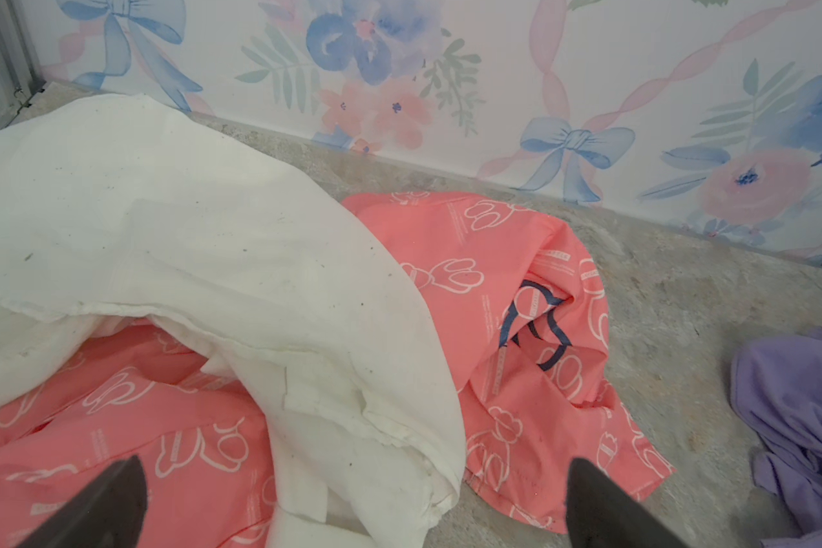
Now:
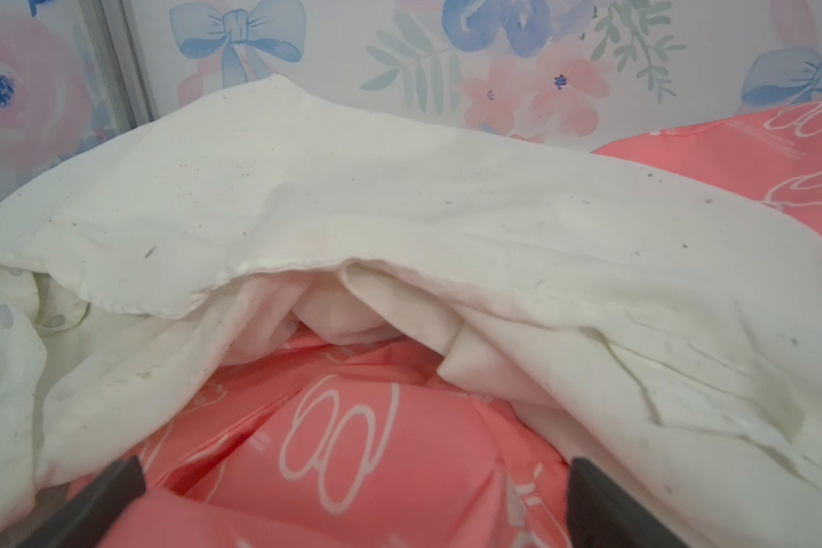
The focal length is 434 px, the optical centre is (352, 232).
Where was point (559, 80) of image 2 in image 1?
[396, 106]
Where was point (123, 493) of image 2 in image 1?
on the gripper
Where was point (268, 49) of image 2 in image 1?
[150, 27]
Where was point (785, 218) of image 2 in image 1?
[418, 294]
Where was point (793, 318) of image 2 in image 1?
[384, 356]
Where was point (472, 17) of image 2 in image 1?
[330, 44]
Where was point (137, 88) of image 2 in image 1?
[13, 31]
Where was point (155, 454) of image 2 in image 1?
[31, 402]
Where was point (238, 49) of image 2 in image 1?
[120, 21]
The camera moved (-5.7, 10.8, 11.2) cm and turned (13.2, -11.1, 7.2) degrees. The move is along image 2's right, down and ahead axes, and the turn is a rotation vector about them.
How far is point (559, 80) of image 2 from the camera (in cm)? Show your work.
In image 1: (396, 106)
Lens distortion: small, but non-square pixels can throw off triangulation
Depth ≈ 43.4 cm
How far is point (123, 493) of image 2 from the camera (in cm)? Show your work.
In image 1: it moves with the camera, so can't triangulate
Depth ≈ 8.6 cm
